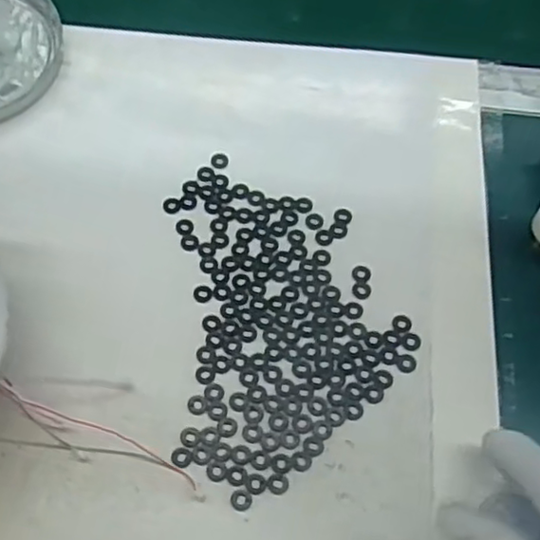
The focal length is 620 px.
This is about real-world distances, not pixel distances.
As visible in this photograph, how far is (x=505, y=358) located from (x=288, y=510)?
0.15 metres

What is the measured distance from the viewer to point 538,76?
0.45 m

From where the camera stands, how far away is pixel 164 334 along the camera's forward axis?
339 millimetres

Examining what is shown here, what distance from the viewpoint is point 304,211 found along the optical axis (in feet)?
1.27

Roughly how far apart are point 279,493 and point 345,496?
1.31 inches

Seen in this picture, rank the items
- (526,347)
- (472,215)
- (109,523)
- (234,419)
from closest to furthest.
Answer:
(109,523) < (234,419) < (526,347) < (472,215)

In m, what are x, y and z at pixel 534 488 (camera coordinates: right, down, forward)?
(0.112, 0.093, 0.264)

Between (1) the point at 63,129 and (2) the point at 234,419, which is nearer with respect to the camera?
(2) the point at 234,419

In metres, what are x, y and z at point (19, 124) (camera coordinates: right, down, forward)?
(-0.160, -0.090, 0.402)

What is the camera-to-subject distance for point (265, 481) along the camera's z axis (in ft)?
0.98

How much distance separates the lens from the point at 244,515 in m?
0.29

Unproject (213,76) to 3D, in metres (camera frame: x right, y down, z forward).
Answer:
(-0.039, -0.124, 0.432)

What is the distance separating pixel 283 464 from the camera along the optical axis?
30.6cm

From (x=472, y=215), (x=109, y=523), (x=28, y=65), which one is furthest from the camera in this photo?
(x=28, y=65)

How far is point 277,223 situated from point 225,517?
0.575ft

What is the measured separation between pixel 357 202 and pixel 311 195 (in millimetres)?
28

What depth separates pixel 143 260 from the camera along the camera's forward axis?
1.184 feet

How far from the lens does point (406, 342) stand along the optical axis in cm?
34.7

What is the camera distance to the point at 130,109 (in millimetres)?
419

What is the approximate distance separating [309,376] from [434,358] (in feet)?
0.23

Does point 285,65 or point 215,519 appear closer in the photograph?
point 215,519

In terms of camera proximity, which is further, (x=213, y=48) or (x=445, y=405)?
(x=213, y=48)

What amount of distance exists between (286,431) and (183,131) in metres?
0.20
